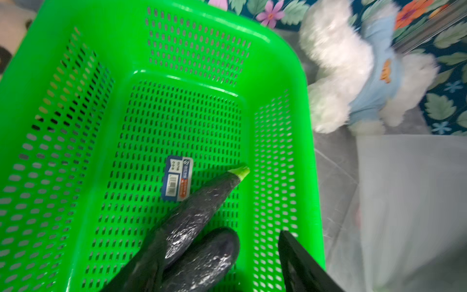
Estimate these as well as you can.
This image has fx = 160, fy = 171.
Q1. Robot, how far forward along the gripper's axis is the green perforated basket at (x=76, y=127) from your fingertips?
A1. 9 cm.

Q2. What planar move lines the claw up with the green perforated basket at (x=76, y=127), no forward motion?
A2. Left: 15 cm, up: 3 cm.

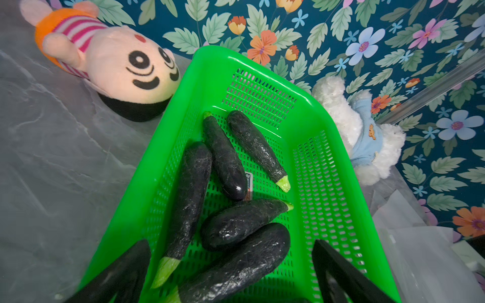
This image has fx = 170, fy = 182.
Q3. Robot, how far forward along the gripper's axis is the eggplants at (x=236, y=264) from your fingertips?
A3. 4 cm.

Q4. What planar move lines the claw up with the eggplants at (x=236, y=264), no forward motion?
A4. Right: 0 cm, down: 8 cm.

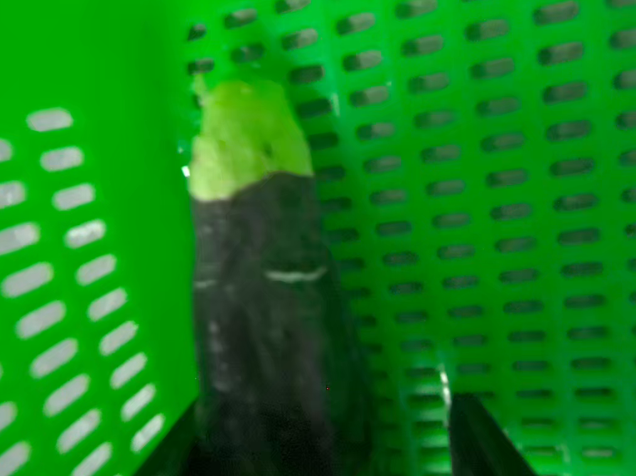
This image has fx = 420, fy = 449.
Q5. What planar move lines the claw up with the eggplant at (x=268, y=295), no forward motion?
A5. Left: 1 cm, up: 4 cm.

